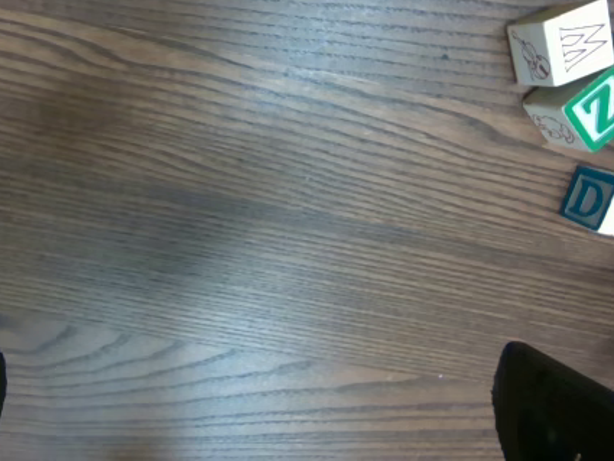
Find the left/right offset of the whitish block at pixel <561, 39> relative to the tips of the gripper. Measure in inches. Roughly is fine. right 6 in
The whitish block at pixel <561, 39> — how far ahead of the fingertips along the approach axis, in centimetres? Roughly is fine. approx. 15 cm
